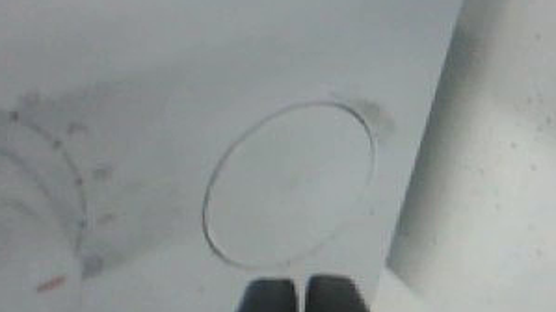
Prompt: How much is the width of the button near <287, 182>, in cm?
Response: approx. 3.5 centimeters

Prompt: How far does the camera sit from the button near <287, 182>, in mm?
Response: approx. 164 millimeters

